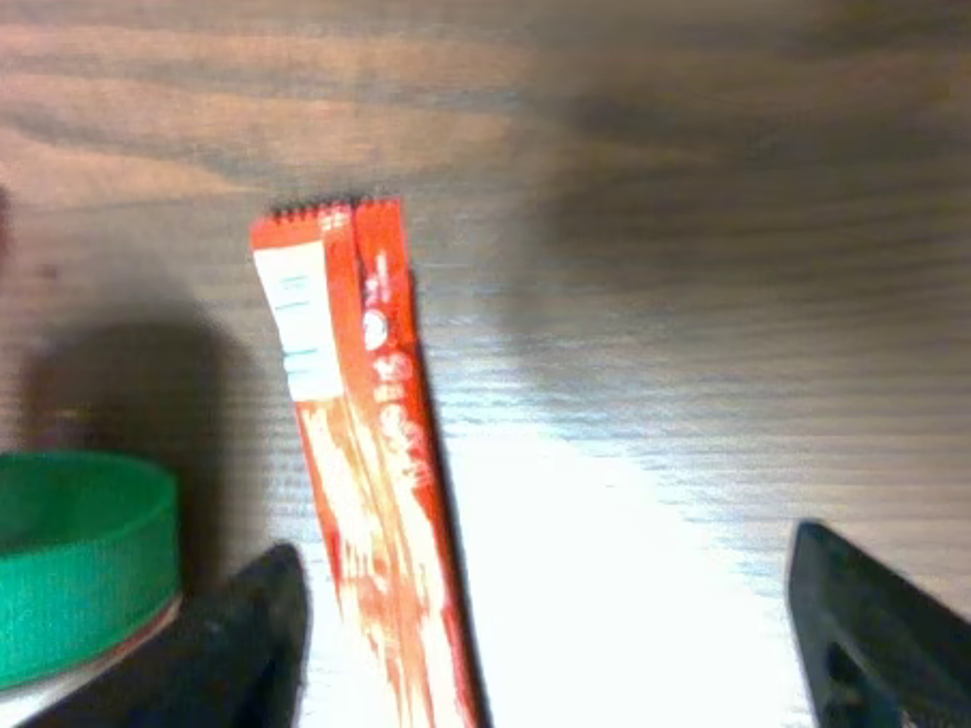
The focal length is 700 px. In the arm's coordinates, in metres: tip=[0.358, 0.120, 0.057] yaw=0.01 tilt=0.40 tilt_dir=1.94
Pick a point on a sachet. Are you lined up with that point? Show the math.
Sachet: at (368, 471)
Spot straight below the gripper: (573, 479)
Error right in the picture ≈ -0.045 m
Error up in the picture ≈ 0.002 m
Picture right, in the arm's axes = (cos(yaw), sin(yaw)) = (cos(0.01), sin(0.01)) = (1.000, 0.010)
Picture up, in the arm's axes = (-sin(yaw), cos(yaw)) = (-0.010, 1.000)
Move = error right × picture right + error up × picture up = -0.045 × (1.000, 0.010) + 0.002 × (-0.010, 1.000) = (-0.045, 0.002) m
New position = tip + move = (0.358, 0.120) + (-0.045, 0.002) = (0.313, 0.122) m
Length of the move = √((-0.045)² + 0.002²) = 0.045 m
Lined up (within 0.02 m)? 0.045 ≥ 0.02, so no
